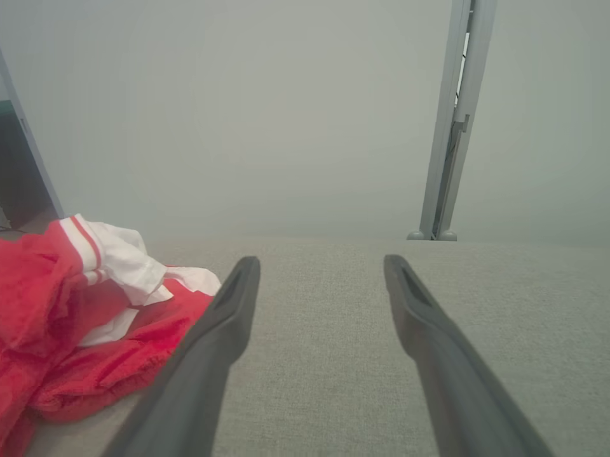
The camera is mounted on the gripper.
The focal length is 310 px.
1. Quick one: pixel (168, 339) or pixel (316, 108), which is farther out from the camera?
Pixel (316, 108), I'd say.
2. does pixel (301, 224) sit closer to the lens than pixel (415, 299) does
nope
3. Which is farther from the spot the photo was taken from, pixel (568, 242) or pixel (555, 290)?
Pixel (568, 242).
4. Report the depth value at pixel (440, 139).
About 63.5 cm from the camera.
